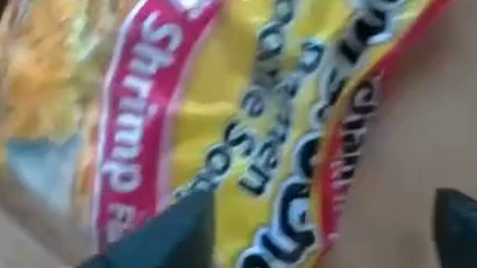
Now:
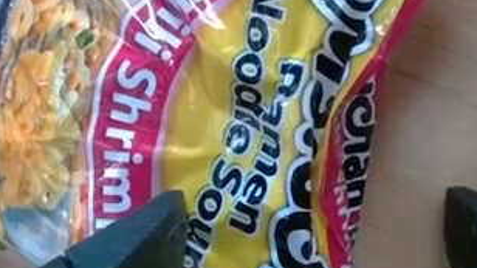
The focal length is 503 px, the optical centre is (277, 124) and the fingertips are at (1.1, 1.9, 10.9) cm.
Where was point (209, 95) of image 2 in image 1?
[230, 59]
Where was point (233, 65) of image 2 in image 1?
[257, 35]
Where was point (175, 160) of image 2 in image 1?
[190, 115]
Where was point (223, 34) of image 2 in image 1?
[251, 4]
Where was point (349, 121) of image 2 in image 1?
[352, 101]
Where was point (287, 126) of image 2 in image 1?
[302, 101]
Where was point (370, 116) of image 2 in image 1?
[371, 98]
